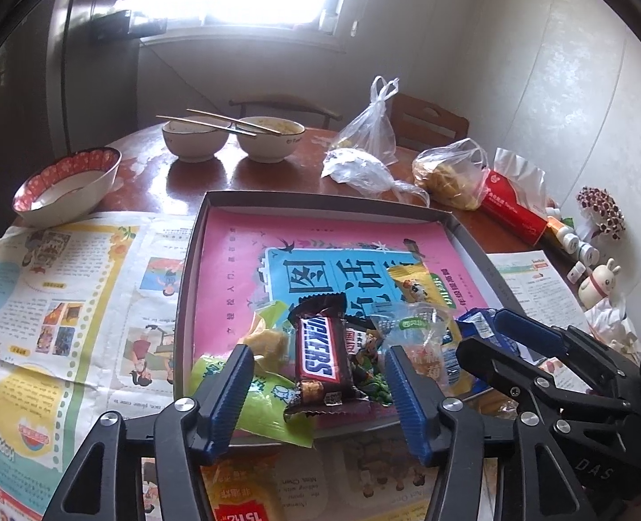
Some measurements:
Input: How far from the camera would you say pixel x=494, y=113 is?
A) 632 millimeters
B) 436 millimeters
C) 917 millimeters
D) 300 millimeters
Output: C
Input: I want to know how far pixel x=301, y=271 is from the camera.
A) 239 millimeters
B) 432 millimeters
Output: A
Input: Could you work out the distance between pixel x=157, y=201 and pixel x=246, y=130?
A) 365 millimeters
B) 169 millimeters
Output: B
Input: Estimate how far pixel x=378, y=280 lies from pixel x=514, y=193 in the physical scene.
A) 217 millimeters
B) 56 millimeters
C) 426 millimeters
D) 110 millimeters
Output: C
